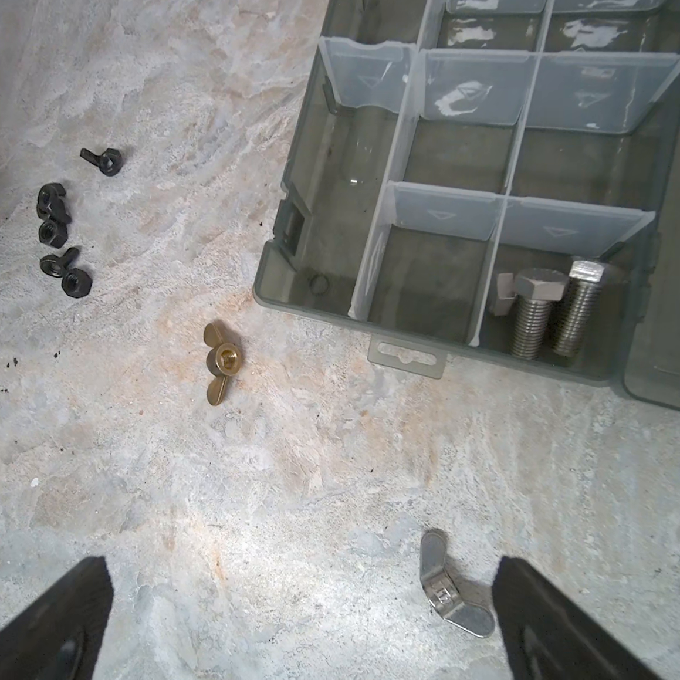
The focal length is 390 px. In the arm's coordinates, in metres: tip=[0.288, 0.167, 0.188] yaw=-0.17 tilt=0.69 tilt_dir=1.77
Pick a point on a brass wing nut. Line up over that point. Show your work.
Brass wing nut: pixel (222, 361)
Spot straight below the gripper: (373, 478)
Error right in the image ≈ -0.105 m
Error up in the image ≈ 0.076 m
Image right, in the arm's axes = (cos(yaw), sin(yaw)) = (cos(-0.17), sin(-0.17)) = (0.986, -0.169)
Image up, in the arm's axes = (-sin(yaw), cos(yaw)) = (0.169, 0.986)
Move = error right × image right + error up × image up = -0.105 × (0.986, -0.169) + 0.076 × (0.169, 0.986) = (-0.091, 0.093) m
Goal = tip + move = (0.288, 0.167) + (-0.091, 0.093) = (0.197, 0.260) m
Distance to move = √((-0.091)² + 0.093²) = 0.130 m
Lined up already (within 0.02 m)? 0.130 ≥ 0.02, so no
